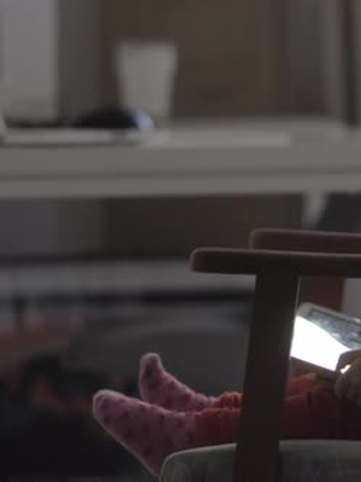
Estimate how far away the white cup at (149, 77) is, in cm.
561.3
